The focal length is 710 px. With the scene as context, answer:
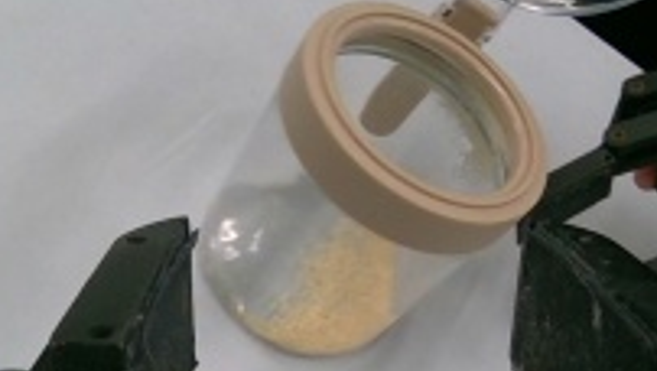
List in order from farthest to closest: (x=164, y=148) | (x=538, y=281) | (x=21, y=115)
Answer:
(x=164, y=148) → (x=21, y=115) → (x=538, y=281)

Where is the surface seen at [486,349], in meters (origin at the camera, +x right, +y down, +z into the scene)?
(0.063, 0.067, 0.284)

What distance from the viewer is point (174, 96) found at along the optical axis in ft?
0.95

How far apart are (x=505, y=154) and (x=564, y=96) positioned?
0.721 ft

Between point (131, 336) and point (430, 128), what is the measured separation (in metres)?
0.18

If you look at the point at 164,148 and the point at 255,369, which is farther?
the point at 164,148

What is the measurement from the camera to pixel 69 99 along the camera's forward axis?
0.27 m

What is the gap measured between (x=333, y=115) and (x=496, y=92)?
67mm

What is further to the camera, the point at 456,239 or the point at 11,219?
the point at 11,219

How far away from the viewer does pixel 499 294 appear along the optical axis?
30.6cm

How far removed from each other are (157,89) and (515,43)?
0.23 meters

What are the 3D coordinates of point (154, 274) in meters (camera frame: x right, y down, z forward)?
(-0.022, 0.011, 0.086)

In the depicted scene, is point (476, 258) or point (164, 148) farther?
point (476, 258)

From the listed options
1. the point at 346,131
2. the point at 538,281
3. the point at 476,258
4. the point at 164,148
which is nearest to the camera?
the point at 538,281

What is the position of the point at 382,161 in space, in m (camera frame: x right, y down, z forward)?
(0.013, -0.006, 0.180)

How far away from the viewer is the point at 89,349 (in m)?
0.07

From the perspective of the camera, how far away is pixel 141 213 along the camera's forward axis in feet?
0.82

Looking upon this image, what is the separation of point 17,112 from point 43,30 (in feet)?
0.14

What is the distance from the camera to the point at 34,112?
25.4 centimetres

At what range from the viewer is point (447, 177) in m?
0.23

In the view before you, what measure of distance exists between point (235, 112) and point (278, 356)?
11.1 cm

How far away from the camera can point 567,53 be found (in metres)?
0.45

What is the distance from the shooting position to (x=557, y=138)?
39.4 cm
